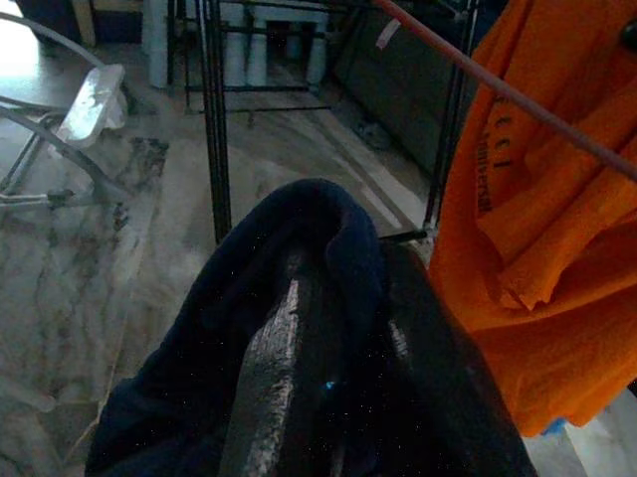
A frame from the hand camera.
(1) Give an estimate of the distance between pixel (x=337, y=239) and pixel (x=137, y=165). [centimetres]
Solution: 108.3 cm
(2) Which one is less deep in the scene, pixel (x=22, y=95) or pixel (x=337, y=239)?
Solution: pixel (x=337, y=239)
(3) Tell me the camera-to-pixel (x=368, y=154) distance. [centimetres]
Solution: 131.5 cm
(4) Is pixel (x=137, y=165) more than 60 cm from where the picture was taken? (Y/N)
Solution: Y
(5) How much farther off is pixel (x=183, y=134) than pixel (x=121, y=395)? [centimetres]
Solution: 102.9 cm
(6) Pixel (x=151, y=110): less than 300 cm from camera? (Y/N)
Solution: Y
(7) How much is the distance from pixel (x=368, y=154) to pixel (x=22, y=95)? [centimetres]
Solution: 99.6 cm
